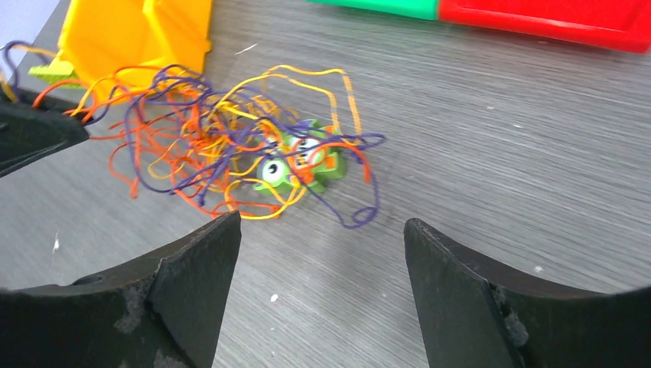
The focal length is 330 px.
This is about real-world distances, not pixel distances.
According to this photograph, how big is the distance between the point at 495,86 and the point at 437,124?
0.046 m

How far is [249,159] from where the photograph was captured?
286mm

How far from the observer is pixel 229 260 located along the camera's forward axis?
0.441 feet

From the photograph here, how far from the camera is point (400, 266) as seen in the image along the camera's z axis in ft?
0.717

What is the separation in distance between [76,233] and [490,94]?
0.415 m

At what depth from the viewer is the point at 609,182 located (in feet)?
0.619

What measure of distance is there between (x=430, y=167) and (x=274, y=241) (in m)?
0.129

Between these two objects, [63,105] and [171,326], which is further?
[63,105]

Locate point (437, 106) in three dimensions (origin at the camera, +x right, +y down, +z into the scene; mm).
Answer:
(80, -57, 241)

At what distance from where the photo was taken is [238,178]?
285mm

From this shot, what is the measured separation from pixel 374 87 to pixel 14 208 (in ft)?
1.501

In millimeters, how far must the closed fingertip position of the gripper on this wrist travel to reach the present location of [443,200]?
107

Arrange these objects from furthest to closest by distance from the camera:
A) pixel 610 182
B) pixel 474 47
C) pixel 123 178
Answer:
pixel 123 178, pixel 474 47, pixel 610 182

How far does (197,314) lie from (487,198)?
182 mm

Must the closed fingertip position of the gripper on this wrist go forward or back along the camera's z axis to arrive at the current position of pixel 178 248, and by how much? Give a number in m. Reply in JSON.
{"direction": "back", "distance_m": 0.048}

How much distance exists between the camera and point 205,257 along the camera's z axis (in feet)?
0.357

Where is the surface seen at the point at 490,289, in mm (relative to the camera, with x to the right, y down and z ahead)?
(36, 23, 72)

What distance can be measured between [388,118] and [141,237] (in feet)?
0.824

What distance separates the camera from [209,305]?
112 millimetres

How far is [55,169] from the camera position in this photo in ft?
1.305

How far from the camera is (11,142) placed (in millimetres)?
185

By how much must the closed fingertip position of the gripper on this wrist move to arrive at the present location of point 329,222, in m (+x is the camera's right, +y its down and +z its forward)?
(0.005, 0.011, 0.097)

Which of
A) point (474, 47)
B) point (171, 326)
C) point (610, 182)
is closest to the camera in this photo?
point (171, 326)

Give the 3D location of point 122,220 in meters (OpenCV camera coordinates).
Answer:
(-0.205, 0.035, 0.329)

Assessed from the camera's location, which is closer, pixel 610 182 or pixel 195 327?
pixel 195 327

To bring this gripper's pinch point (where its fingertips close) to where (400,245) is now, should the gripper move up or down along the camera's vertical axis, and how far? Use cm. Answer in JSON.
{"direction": "down", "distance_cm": 2.4}

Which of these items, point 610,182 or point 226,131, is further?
point 226,131
